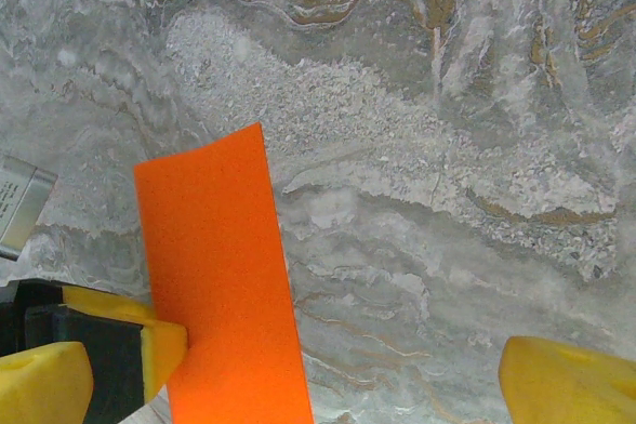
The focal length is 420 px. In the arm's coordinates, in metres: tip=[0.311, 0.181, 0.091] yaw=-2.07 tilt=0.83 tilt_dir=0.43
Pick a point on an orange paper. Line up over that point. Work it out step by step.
Orange paper: at (240, 406)
Going straight down, the gripper lands at: (434, 300)
Offset right in the picture ≈ -0.104 m
Offset up in the picture ≈ -0.067 m
Picture right, in the arm's axes = (cos(yaw), sin(yaw)) = (cos(-2.07), sin(-2.07)) = (-0.479, -0.878)
Picture up, in the arm's axes = (-sin(yaw), cos(yaw)) = (0.878, -0.479)
Move = offset right × picture right + offset up × picture up = -0.104 × (-0.479, -0.878) + (-0.067) × (0.878, -0.479) = (-0.009, 0.123) m
Target = tip + move = (0.311, 0.181) + (-0.009, 0.123) = (0.302, 0.304) m
Distance to move = √((-0.009)² + 0.123²) = 0.123 m
Lined up before the move (within 0.02 m)? 0.123 ≥ 0.02, so no
